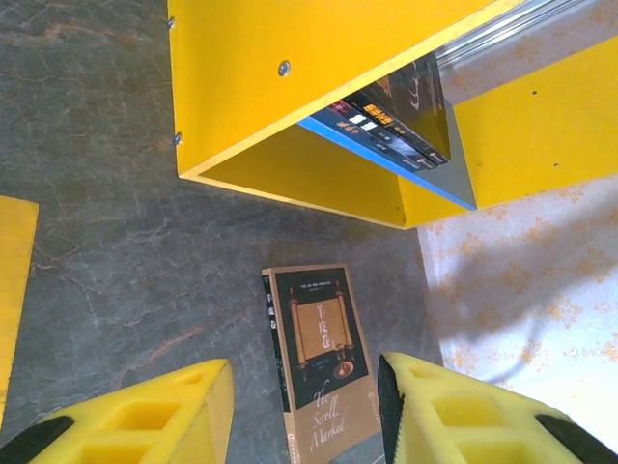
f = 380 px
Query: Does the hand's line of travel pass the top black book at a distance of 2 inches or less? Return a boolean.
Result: false
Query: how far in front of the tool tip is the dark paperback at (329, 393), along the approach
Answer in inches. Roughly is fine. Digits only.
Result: 9
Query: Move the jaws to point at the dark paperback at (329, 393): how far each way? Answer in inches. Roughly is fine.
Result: 1 to the right, 11 down
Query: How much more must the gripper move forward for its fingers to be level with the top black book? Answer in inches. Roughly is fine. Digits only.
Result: 11
